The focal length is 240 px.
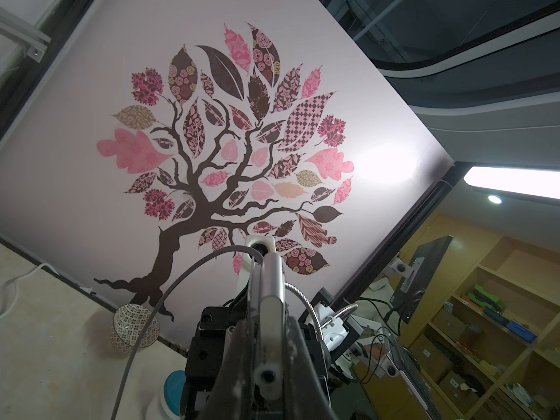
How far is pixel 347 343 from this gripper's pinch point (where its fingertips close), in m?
0.377

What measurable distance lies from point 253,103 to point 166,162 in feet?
0.920

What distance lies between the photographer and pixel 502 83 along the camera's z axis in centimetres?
200.7

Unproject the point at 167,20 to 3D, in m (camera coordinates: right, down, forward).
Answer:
(-0.281, -0.440, 0.545)

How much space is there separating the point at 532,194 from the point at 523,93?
1.902 meters

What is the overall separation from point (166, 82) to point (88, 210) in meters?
0.385

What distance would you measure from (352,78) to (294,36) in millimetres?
192

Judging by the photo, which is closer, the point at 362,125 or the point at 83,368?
the point at 83,368

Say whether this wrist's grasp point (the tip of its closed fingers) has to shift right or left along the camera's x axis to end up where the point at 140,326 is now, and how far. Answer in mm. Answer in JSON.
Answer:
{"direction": "left", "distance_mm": 336}

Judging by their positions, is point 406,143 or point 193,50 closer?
point 193,50

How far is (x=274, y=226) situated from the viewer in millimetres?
717

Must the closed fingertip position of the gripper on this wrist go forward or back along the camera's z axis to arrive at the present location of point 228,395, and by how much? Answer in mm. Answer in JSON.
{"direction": "back", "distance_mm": 34}

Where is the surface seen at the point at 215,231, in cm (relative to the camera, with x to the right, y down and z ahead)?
(-19.4, 5.7, 68.1)

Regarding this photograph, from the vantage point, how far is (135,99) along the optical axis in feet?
1.858

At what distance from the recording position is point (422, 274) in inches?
26.20

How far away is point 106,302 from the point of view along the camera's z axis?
0.657 m

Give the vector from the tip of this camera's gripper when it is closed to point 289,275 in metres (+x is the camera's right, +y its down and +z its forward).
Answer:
(0.035, 0.148, 0.665)

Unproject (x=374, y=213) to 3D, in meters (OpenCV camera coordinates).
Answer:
(0.296, 0.008, 0.774)

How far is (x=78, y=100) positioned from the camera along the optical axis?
1.774 feet

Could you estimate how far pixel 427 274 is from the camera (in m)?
0.638

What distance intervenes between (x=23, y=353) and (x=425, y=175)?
3.459ft

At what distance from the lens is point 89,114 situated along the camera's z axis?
0.552 meters

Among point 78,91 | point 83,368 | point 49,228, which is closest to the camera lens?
point 83,368

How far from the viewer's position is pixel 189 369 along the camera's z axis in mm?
165

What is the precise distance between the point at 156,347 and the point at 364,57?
36.46 inches

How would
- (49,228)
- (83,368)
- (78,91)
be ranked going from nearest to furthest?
(83,368)
(78,91)
(49,228)

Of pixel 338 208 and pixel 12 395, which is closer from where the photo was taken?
pixel 12 395
